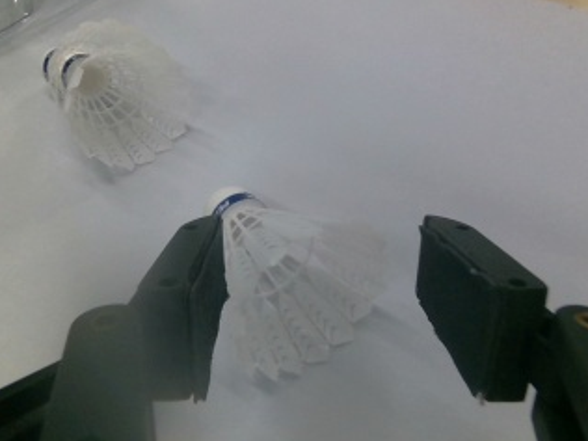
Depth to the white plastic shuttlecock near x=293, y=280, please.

The depth is 0.168 m.

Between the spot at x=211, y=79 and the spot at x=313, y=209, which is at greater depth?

That's the spot at x=211, y=79.

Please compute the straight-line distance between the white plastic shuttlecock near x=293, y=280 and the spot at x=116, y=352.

roughly 0.111 m

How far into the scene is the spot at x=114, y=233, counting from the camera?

Looks like 0.191 m.

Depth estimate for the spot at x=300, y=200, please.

0.199 m, roughly.

